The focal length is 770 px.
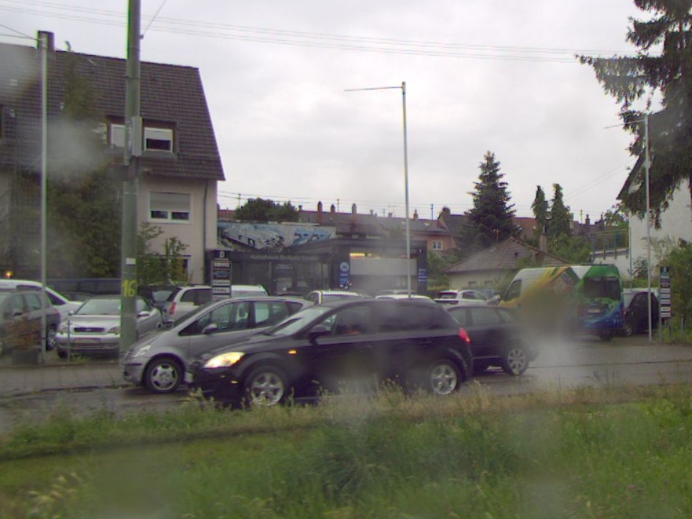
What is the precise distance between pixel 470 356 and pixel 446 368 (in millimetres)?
433

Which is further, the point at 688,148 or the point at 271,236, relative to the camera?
the point at 271,236

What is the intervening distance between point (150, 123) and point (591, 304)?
23.3 meters

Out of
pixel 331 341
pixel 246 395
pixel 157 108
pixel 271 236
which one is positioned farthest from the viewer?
pixel 271 236

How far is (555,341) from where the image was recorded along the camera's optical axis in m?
21.8

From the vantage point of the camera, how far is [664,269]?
24203 millimetres

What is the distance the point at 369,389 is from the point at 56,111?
27540mm

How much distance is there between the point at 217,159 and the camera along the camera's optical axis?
38.8 m

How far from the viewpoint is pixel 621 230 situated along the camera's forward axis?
4241 centimetres

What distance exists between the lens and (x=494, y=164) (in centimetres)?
6228

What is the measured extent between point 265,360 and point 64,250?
24.1 meters

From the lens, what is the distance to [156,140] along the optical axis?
42.2m

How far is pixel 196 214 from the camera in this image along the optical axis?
3842 centimetres

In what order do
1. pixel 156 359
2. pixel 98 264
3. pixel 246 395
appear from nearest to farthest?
pixel 246 395 → pixel 156 359 → pixel 98 264

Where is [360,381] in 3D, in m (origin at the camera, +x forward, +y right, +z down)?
(9.43, 0.19, 1.44)

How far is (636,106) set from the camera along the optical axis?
27.0 meters

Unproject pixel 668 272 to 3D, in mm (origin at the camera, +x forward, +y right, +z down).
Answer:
(25262, 10950, 421)

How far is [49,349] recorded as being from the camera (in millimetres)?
18377

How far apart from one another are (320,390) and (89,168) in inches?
1087

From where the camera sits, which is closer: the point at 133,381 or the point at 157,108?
the point at 133,381

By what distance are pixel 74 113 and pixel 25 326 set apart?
19578 millimetres

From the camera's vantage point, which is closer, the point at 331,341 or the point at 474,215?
the point at 331,341

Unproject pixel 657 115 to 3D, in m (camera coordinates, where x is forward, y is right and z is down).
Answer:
(25.99, 10.85, -4.82)
